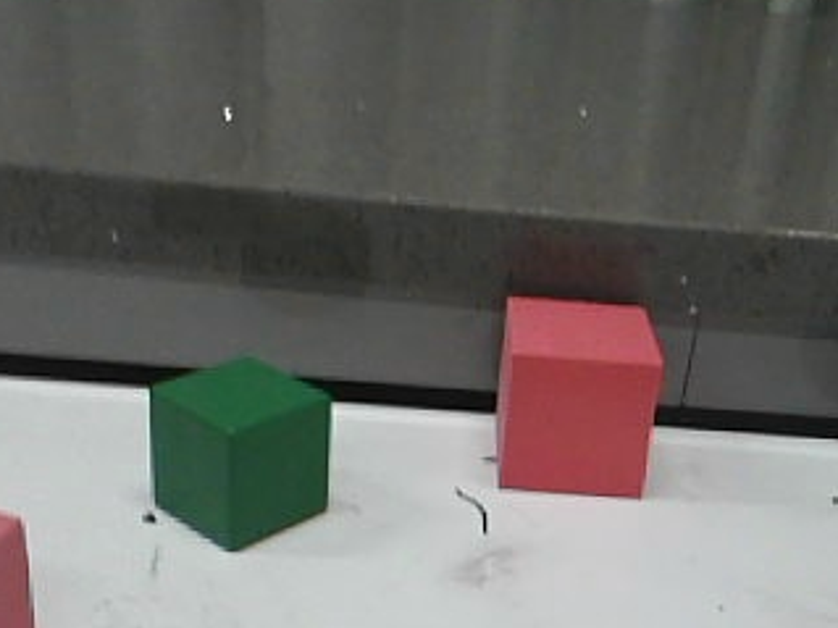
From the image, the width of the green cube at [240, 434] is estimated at 6 cm.
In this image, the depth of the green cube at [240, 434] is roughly 45 cm.
